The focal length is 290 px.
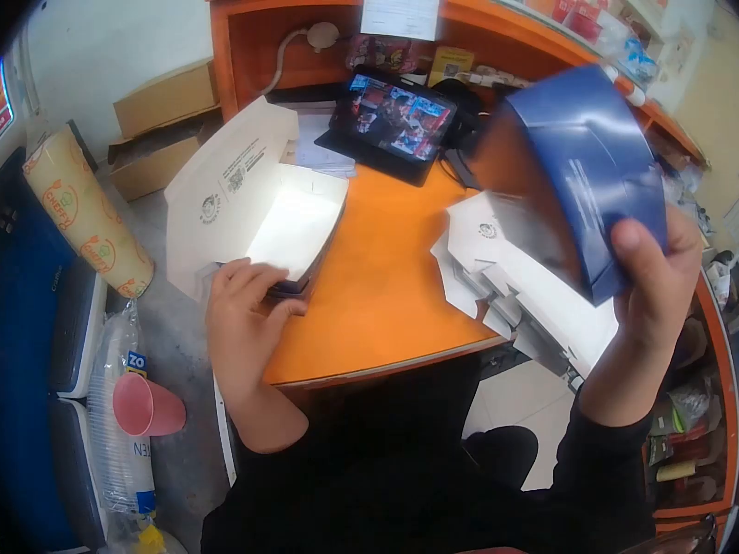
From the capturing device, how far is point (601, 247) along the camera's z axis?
3.89 inches

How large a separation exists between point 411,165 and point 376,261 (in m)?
0.269

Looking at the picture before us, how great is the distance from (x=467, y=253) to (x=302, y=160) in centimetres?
36.4

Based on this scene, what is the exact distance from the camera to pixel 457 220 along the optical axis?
0.441 meters

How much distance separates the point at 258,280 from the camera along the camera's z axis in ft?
0.900

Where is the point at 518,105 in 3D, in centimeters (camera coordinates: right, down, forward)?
(6.0, -7.0, 8.9)

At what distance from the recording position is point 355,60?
0.563 metres

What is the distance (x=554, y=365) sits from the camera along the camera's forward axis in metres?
0.348

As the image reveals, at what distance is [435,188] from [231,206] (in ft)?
1.341

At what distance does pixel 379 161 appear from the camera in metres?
0.600

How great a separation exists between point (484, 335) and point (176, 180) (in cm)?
44.9

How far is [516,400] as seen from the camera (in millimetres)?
1062

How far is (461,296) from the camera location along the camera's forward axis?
0.390 meters

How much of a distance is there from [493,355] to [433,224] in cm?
78.1

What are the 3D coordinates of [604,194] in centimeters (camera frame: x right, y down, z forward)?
(10.3, -3.6, 9.0)

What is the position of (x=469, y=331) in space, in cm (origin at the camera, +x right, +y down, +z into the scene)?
(15.0, 8.2, 40.9)

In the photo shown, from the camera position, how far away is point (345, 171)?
1.811 feet
